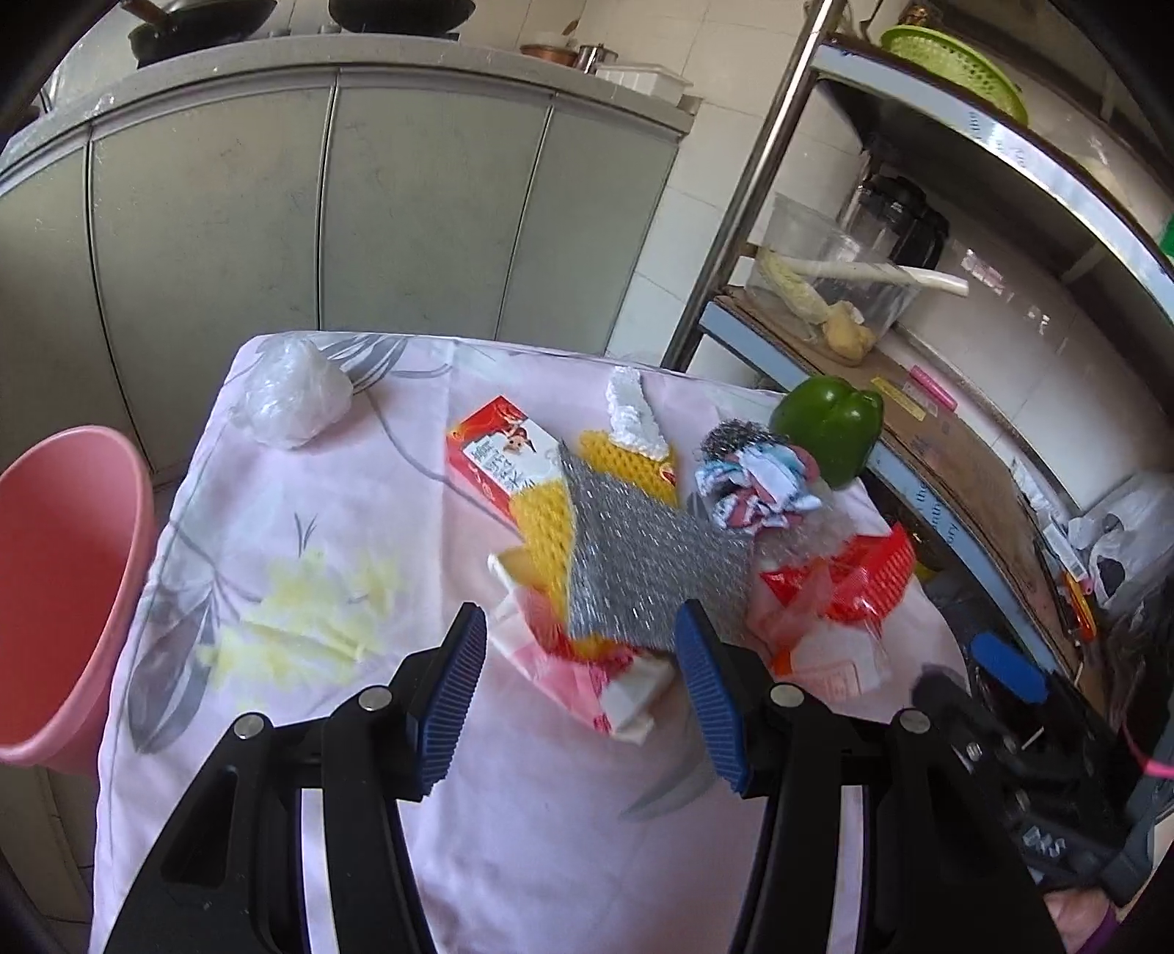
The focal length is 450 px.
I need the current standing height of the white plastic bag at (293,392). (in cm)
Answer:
Approximately 5.2 centimeters
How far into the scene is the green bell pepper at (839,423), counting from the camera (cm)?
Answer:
Approximately 30.1 centimeters
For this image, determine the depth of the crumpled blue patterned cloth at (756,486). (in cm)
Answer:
Approximately 21.3 centimeters
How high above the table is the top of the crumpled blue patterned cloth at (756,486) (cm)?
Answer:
Approximately 6.8 centimeters
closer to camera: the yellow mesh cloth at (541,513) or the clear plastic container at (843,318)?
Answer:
The yellow mesh cloth
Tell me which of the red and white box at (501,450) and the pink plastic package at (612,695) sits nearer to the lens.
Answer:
The pink plastic package
